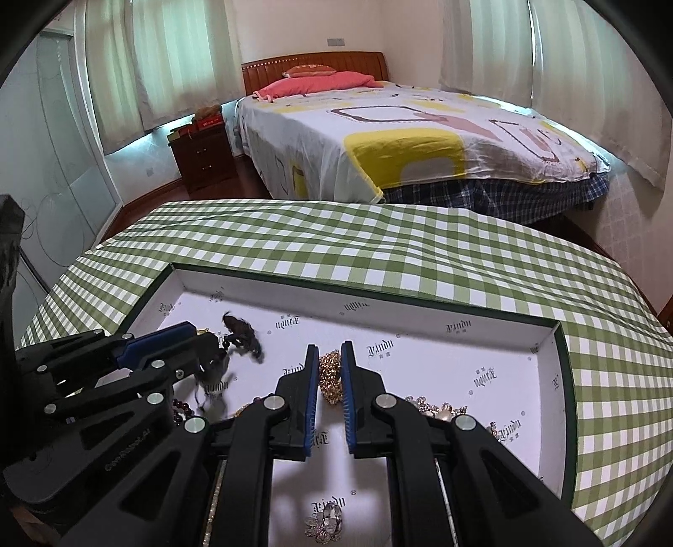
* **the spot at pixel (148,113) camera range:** 130 centimetres.
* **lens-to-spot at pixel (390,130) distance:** 34 centimetres.
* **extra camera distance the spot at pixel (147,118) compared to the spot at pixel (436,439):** 126 centimetres.
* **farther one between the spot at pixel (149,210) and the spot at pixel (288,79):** The spot at pixel (149,210).
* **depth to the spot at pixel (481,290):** 18 centimetres.
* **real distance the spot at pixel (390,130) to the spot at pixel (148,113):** 213 centimetres.
